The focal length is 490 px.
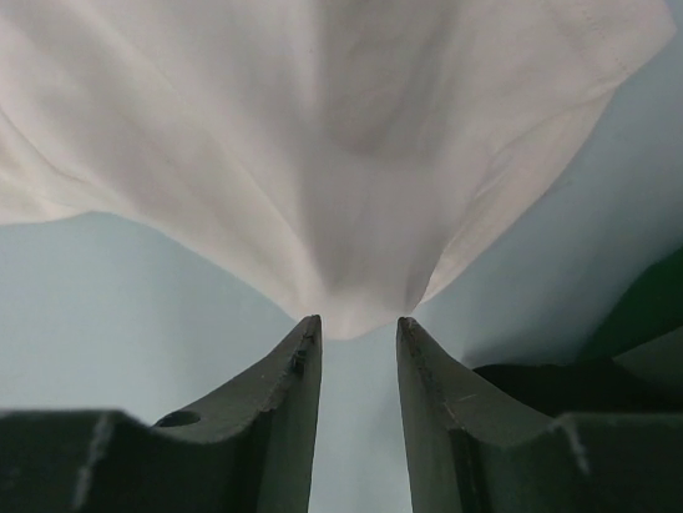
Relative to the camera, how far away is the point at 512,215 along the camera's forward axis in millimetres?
161

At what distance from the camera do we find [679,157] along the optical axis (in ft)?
0.51

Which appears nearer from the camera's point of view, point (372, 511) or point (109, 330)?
point (109, 330)

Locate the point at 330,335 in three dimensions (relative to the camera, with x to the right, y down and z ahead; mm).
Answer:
(-4, 30, 188)

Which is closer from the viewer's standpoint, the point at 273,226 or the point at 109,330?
the point at 273,226

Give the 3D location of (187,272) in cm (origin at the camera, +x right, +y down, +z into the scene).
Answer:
(-6.3, 0.7, 20.4)

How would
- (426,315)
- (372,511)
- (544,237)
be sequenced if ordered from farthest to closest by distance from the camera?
(372,511), (426,315), (544,237)

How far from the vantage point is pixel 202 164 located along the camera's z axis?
0.15 metres

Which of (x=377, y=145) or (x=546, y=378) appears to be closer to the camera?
(x=377, y=145)

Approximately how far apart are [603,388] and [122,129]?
0.593 feet

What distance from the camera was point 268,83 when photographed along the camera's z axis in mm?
132

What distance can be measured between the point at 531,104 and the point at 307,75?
0.06m

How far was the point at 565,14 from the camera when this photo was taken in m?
0.12

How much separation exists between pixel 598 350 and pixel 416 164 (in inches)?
4.38

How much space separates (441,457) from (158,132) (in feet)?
0.40

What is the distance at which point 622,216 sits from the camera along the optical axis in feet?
0.56

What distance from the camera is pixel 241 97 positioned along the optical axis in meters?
0.13

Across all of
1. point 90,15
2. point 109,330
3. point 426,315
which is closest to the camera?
point 90,15

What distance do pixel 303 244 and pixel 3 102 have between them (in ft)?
0.29

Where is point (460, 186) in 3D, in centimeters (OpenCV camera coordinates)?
(3.8, -2.2, 15.4)

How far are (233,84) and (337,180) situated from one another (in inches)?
1.54

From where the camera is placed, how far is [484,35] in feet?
0.42

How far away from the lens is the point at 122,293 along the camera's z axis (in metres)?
0.21
